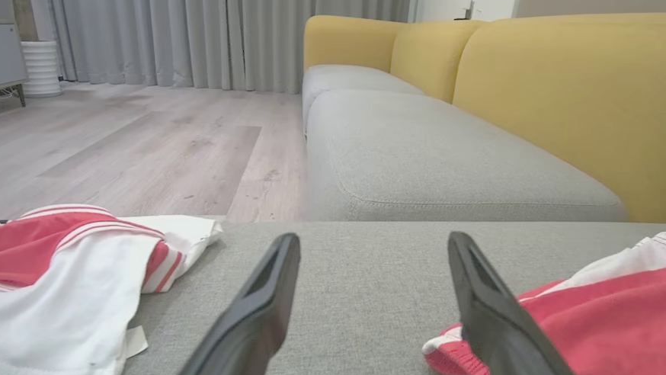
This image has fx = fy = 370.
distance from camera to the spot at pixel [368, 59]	275.8 cm
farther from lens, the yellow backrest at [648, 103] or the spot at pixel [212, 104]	The spot at pixel [212, 104]
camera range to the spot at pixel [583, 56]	83.5 cm
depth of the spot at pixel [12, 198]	130.0 cm
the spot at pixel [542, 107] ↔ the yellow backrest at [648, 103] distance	33.0 cm
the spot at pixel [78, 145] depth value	184.9 cm
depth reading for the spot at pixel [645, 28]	69.5 cm
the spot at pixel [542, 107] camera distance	97.1 cm
